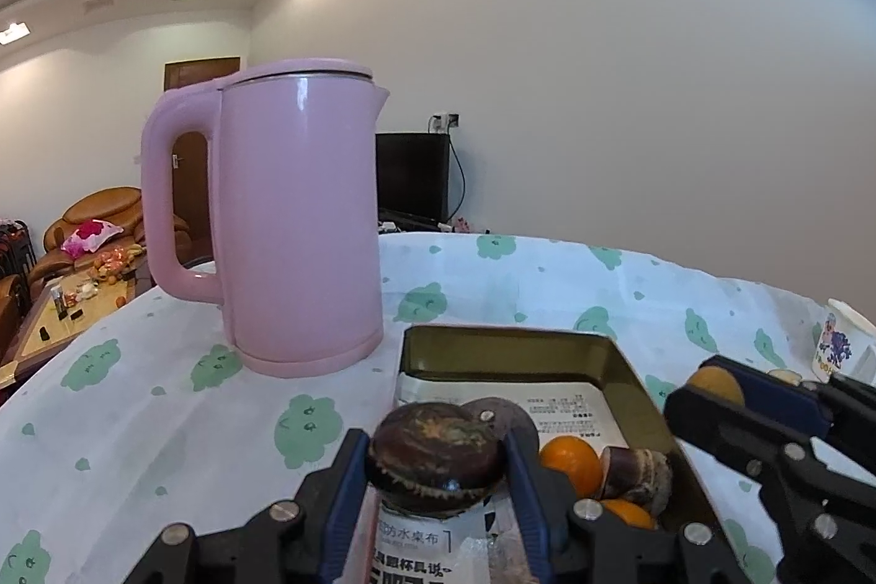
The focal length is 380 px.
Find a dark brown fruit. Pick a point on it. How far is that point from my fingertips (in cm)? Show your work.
Where the fingertips would meet: pixel (436, 441), depth ≈ 13.1 cm
Dark brown fruit: pixel (435, 462), depth ≈ 10.3 cm
Ahead = object depth - fingertip depth = 10.3 - 13.1 = -2.8 cm
Right of the fingertips ≈ 0.0 cm
Down from the fingertips ≈ -0.1 cm
Straight-line distance = sqrt(ahead^2 + right^2 + down^2) = sqrt((-2.8)^2 + 0.0^2 + (-0.1)^2) = 2.8 cm
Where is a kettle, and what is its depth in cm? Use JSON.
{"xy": [286, 128], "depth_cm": 20.1}
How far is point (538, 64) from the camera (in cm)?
123.7
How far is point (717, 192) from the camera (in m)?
0.976
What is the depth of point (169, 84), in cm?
244.3
